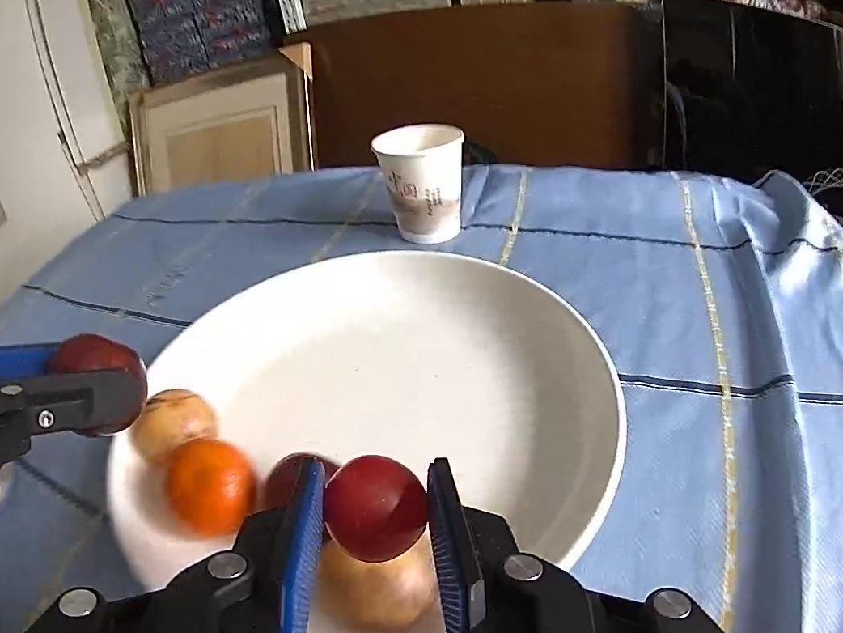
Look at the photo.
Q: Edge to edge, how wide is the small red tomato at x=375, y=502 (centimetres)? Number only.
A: 2.7
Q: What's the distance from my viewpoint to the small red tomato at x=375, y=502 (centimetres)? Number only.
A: 11.7
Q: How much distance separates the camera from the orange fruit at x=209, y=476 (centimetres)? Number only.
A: 20.0
